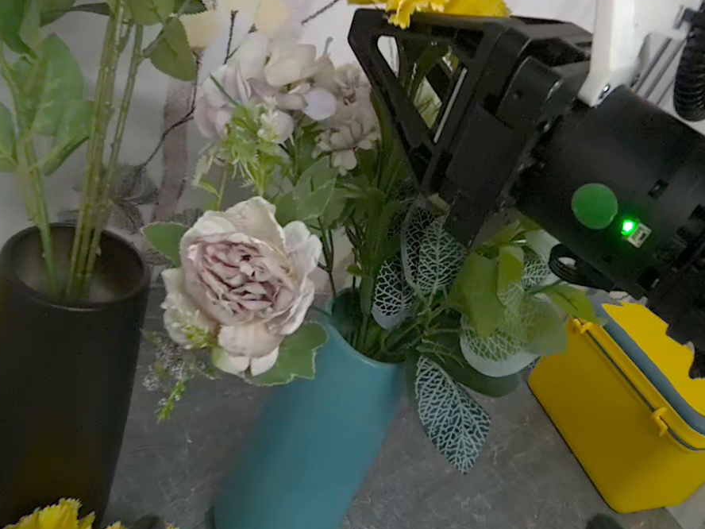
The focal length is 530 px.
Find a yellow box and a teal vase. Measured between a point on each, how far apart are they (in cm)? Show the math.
Yellow box: at (638, 418), depth ≈ 61.4 cm
Teal vase: at (326, 418), depth ≈ 33.2 cm
Offset in the image plane ≈ 34.8 cm
Depth offset = 61.4 - 33.2 = 28.2 cm
Total distance = √(offset in the image plane² + depth offset²) = √(34.8² + 28.2²) = 44.8 cm
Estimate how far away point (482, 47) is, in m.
0.172
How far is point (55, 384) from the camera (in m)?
0.269
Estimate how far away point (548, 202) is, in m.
0.186
